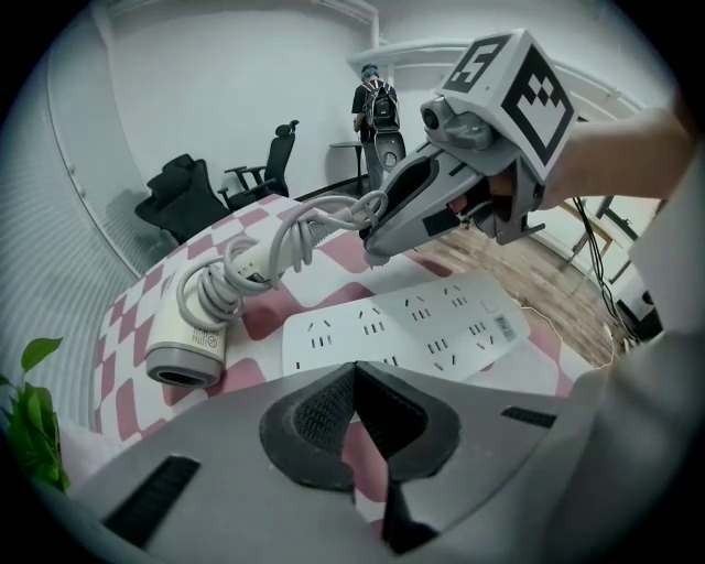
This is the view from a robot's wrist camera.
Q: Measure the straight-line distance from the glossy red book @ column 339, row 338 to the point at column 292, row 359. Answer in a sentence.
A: I'd need a view that shows the glossy red book, and this one doesn't.
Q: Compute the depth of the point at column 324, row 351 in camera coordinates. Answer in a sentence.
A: Looking through the camera, the point at column 324, row 351 is about 0.118 m away.
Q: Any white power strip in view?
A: yes
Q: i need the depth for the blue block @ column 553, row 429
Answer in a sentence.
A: I can't see the blue block here.
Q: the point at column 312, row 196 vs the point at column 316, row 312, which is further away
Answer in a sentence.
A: Of the point at column 312, row 196 and the point at column 316, row 312, the one sitting further away is the point at column 312, row 196.
